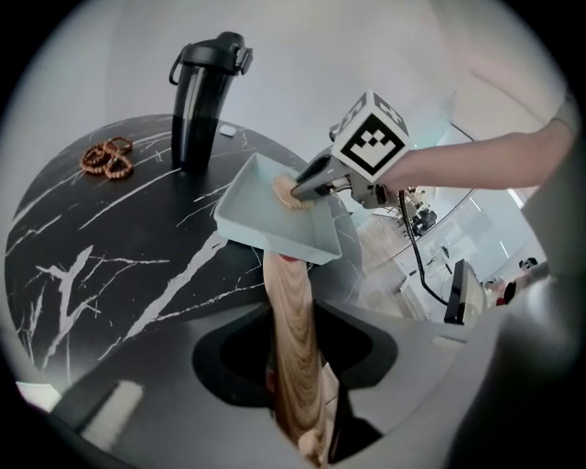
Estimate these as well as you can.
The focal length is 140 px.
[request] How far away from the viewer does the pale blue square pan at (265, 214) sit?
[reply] Somewhere near 210 mm.
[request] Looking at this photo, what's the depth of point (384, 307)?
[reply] 1418 mm.
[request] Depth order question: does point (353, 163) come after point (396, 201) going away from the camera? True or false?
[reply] False
